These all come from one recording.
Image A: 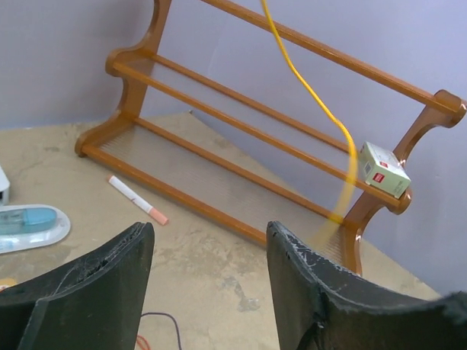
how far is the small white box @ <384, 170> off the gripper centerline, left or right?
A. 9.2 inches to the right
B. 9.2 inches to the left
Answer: A
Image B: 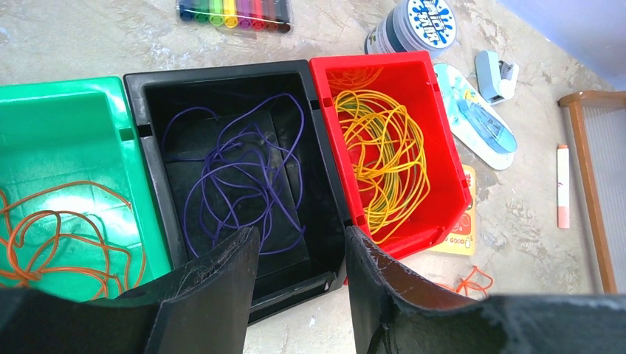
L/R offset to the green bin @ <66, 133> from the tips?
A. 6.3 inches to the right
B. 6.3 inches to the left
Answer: B
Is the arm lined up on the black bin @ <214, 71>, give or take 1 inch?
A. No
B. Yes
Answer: A
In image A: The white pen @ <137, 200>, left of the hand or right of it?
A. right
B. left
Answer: B
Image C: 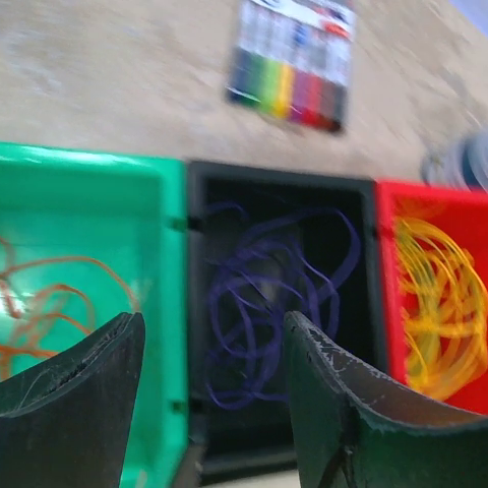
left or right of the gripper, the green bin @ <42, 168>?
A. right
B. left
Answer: B
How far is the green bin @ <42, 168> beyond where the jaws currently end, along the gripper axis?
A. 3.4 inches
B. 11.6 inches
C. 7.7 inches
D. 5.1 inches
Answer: A
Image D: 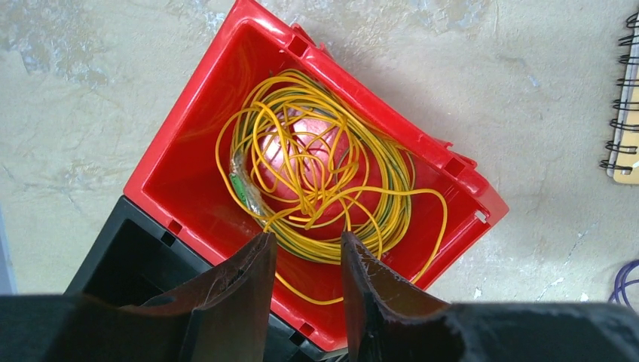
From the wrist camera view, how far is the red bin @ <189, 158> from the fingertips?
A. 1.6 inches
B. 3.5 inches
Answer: B
